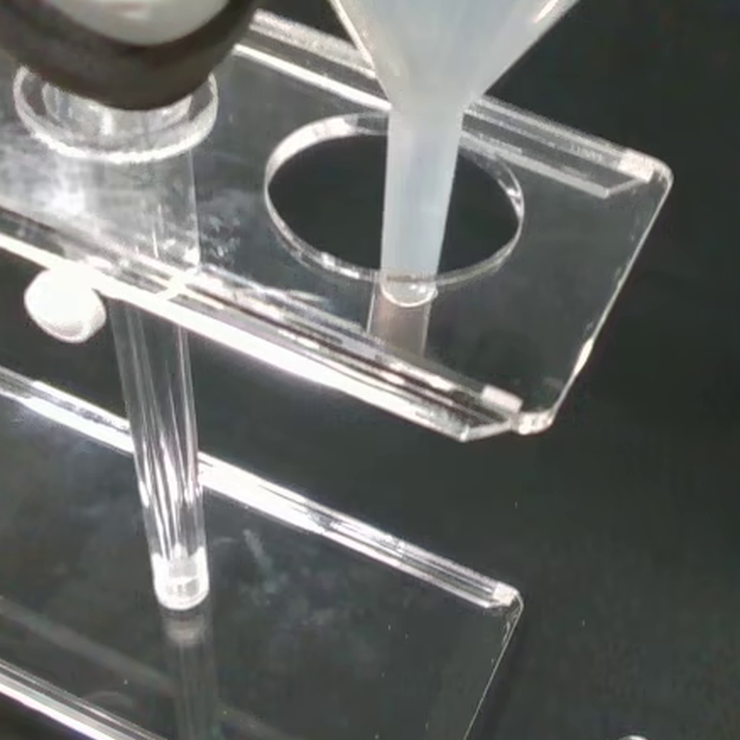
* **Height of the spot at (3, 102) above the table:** 18.4 centimetres
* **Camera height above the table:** 30.1 centimetres
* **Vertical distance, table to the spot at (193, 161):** 18.5 centimetres
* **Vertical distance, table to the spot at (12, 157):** 18.4 centimetres
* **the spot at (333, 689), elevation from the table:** 0.0 centimetres
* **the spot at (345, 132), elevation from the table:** 18.5 centimetres
